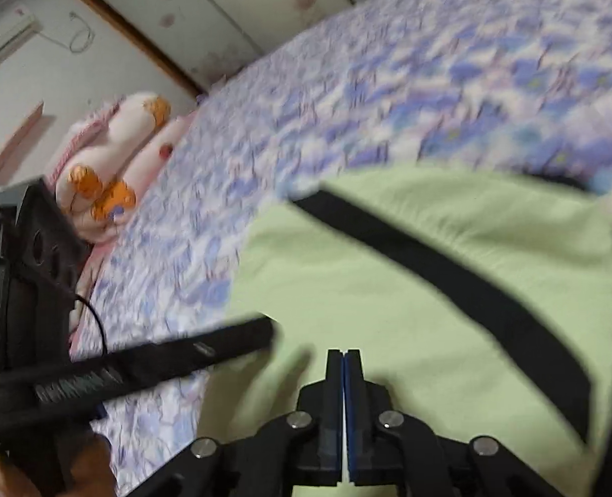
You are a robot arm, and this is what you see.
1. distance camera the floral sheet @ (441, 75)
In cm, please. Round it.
30 cm
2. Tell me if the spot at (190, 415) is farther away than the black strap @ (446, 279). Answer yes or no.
Yes
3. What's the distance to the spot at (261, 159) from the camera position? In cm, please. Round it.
46 cm
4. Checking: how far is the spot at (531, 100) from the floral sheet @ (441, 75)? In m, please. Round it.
0.13 m
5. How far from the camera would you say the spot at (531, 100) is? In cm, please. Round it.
20 cm
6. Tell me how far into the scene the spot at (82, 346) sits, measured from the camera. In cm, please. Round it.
69 cm
